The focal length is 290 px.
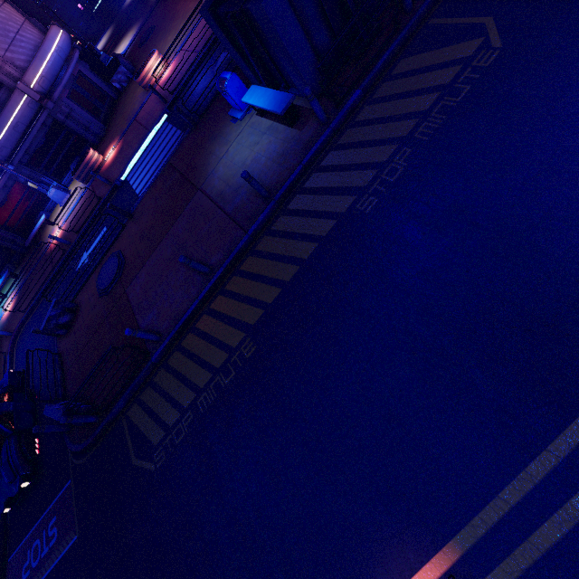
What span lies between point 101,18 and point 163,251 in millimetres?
55126

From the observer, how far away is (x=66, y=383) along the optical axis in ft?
38.5

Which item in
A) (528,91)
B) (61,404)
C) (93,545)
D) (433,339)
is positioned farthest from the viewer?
(61,404)

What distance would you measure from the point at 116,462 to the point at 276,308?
22.9 ft

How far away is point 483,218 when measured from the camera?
5.31 m

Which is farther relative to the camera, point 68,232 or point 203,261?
point 68,232

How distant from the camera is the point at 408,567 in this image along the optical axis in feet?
14.1

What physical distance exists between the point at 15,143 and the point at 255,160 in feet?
62.6

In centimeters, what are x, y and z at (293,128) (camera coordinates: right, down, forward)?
(13, -501, 898)

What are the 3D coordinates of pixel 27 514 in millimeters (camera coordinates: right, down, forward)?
(-9506, 8160, 10508)

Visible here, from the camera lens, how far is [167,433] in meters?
7.95

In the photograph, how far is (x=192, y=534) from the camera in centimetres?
651

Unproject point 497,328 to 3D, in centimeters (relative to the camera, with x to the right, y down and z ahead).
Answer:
(335, 63, 466)

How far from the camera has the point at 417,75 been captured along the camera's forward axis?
23.7 ft

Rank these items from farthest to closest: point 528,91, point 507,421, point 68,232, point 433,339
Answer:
point 68,232
point 528,91
point 433,339
point 507,421

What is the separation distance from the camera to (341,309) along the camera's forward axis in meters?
6.29

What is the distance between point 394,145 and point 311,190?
229 cm

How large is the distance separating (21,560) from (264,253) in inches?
522

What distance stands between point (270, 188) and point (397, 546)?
8444mm

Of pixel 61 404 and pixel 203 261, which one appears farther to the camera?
pixel 61 404

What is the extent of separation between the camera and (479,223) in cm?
532

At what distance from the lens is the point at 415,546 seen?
14.3 ft

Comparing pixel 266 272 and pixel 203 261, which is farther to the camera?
pixel 203 261
